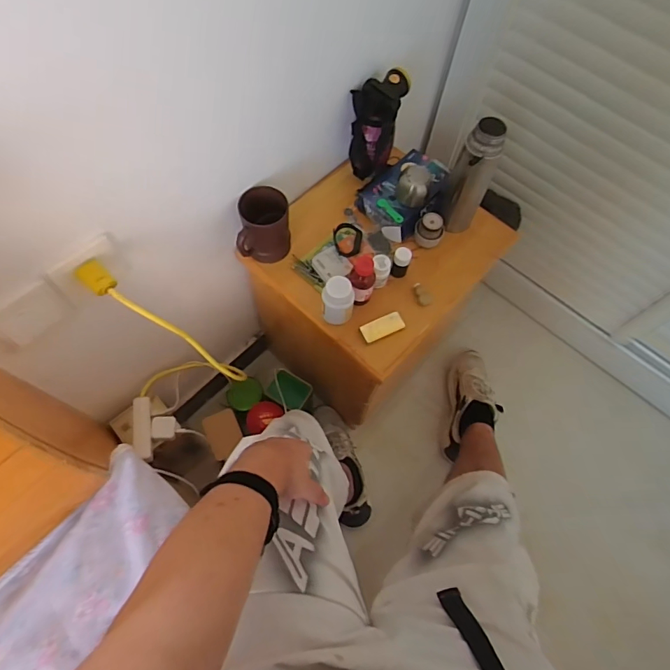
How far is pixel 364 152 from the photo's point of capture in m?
0.859

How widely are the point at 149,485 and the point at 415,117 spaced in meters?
0.991

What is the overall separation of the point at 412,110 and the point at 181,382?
2.858 ft

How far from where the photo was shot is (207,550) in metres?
0.351

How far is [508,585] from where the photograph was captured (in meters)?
0.706

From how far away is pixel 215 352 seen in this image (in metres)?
1.178

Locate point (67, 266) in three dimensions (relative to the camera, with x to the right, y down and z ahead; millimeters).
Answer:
(-334, -86, 568)

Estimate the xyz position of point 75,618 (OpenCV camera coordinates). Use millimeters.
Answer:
(-345, 377, 606)

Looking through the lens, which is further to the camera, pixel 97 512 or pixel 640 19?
pixel 640 19

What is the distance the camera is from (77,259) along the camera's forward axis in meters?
0.574

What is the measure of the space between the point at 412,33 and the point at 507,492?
3.026 ft

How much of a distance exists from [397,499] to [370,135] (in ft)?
3.334

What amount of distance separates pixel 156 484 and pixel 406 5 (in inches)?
36.89

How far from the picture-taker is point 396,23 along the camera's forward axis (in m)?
0.865

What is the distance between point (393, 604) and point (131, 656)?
46.0 centimetres

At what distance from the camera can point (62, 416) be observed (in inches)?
27.22

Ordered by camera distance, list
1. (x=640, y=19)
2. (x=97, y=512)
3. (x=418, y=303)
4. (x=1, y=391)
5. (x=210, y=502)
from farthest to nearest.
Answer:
(x=640, y=19) > (x=418, y=303) > (x=97, y=512) > (x=1, y=391) > (x=210, y=502)

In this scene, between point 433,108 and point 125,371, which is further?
point 433,108

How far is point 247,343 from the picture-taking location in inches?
47.28

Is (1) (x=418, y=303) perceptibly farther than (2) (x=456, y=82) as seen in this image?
No

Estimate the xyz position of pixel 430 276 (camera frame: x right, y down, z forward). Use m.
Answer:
(0.174, -0.107, 0.834)

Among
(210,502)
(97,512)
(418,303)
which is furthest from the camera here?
(418,303)

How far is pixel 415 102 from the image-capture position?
1082mm
